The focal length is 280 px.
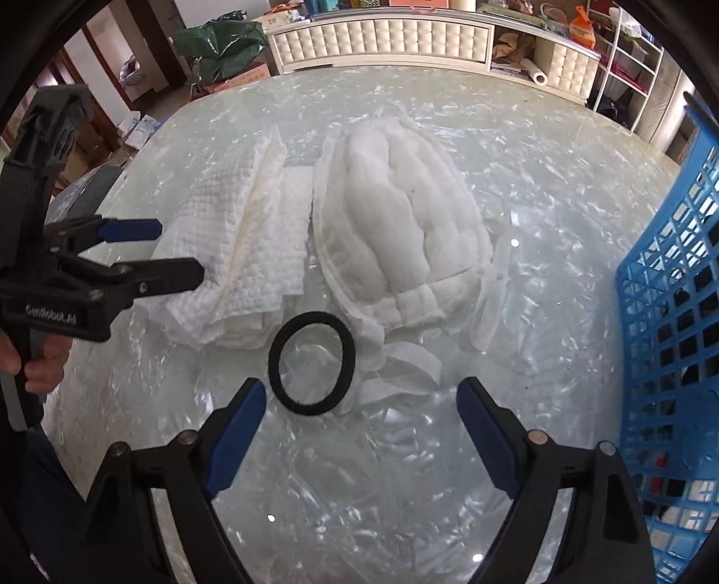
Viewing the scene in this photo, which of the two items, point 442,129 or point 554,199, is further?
point 442,129

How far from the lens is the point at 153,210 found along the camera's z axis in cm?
20.5

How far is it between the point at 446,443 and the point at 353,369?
54 millimetres

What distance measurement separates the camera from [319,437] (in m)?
0.12

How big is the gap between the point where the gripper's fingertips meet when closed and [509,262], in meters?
0.10

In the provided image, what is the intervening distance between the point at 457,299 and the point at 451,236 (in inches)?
1.22

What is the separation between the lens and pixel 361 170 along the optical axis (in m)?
0.14

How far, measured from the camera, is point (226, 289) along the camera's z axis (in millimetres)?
119

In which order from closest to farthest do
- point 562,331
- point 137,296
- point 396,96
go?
point 137,296
point 562,331
point 396,96

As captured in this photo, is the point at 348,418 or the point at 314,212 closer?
the point at 348,418

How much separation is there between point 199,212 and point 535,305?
7.58 inches

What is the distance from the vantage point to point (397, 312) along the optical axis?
0.12 m

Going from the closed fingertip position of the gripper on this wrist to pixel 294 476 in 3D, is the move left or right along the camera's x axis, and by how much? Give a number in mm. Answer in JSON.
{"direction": "left", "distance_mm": 33}

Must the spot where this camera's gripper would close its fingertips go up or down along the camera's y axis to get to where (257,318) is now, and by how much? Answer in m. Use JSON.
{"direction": "up", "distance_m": 0.030}

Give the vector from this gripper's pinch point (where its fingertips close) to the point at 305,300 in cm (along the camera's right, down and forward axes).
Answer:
(-3.1, -3.9, 1.5)

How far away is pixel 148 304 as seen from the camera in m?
0.12

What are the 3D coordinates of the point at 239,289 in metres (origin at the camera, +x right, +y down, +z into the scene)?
(-0.057, -0.007, 0.119)

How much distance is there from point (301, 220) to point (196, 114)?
354 millimetres

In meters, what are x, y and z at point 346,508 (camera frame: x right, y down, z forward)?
(-0.007, 0.094, 0.102)

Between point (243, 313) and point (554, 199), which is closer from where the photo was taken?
point (243, 313)

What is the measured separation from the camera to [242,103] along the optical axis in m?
0.26

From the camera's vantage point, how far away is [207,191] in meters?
0.13

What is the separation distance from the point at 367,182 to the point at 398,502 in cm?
15.6

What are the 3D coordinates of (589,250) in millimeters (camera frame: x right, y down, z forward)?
(150, -36, 132)

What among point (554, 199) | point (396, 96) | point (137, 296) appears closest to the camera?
point (137, 296)

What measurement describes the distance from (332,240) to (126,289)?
104mm

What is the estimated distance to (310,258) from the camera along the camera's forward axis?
0.15 metres
